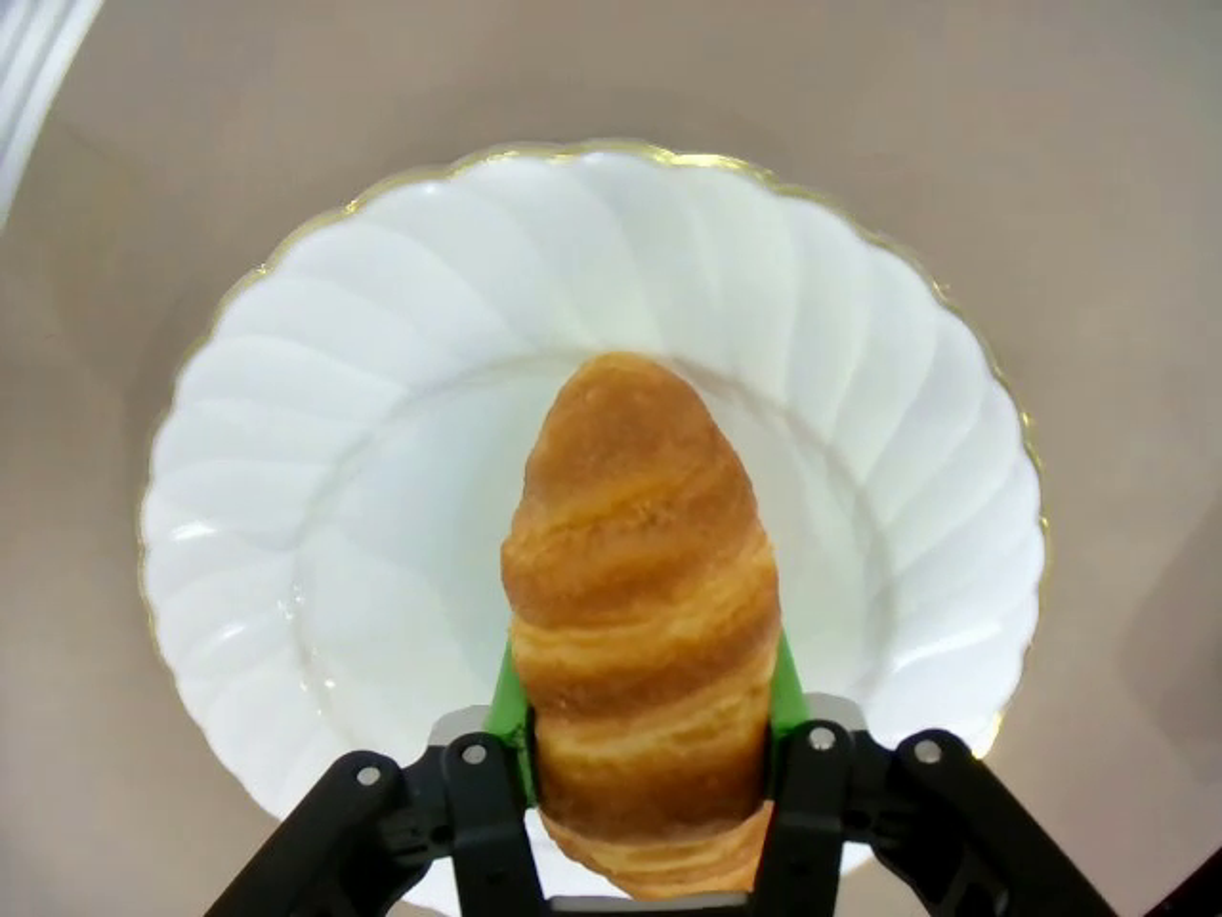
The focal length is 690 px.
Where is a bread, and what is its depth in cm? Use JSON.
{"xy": [638, 568], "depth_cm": 10.4}
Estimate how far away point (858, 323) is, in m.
0.122
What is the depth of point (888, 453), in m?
0.134
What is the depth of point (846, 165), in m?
0.122
